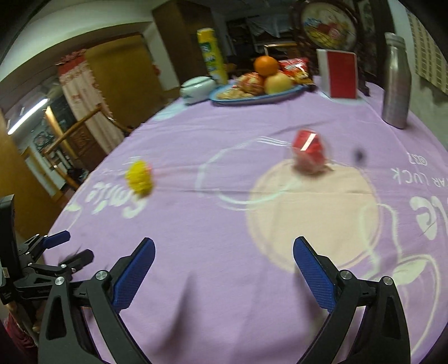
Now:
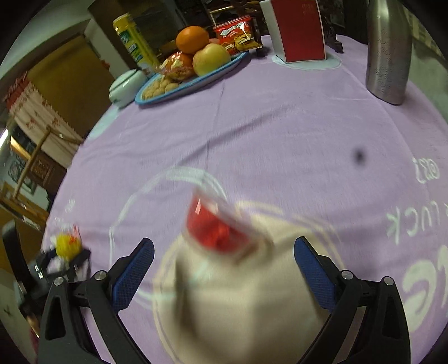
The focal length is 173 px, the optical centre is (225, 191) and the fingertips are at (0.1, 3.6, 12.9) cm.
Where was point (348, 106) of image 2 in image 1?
[369, 126]
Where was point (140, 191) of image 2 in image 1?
[232, 147]
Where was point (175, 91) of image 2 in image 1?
[248, 99]
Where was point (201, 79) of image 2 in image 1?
[270, 96]
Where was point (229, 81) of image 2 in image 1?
[291, 102]
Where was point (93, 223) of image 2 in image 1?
[178, 164]
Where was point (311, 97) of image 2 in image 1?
[347, 118]
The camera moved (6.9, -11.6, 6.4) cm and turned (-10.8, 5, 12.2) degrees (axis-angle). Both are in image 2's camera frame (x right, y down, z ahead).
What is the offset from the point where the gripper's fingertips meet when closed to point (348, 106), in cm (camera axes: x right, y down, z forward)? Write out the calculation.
In image 1: (369, 126)
Lens distortion: too large to triangulate
Depth by eye ≈ 15.2 cm
Right of the camera ≈ 15.1 cm
Down from the camera ≈ -10.3 cm
Offset = (right, down, depth) - fingertips = (15.1, -10.3, 15.2) - (0.1, 3.6, 12.9) = (15.0, -13.9, 2.3) cm
Would closing now pinch that exact spot? no
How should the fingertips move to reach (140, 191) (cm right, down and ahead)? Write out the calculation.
In image 1: (232, 147)
Lens distortion: small
Without the rotation = (232, 147) rotated by (10.8, -5, -12.2) degrees = (203, 111)
Shift in y = 111 - 191 = -80 px
Pixels from centre = 111 - 191 = -80 px
Depth = (focal length × move down - pixels from centre × move ahead) / shift = (173 × (-11.6) - (-80) × 6.4) / (-80) = (-2006.8 - (-512)) / (-80) = -1494.8 / (-80) = 18.7 cm
Right of the camera ≈ -9.9 cm
Down from the camera ≈ 0.0 cm
Offset = (right, down, depth) - fingertips = (-9.9, 0.0, 18.7) - (0.1, 3.6, 12.9) = (-10.0, -3.6, 5.8) cm
Would closing now pinch that exact spot? no
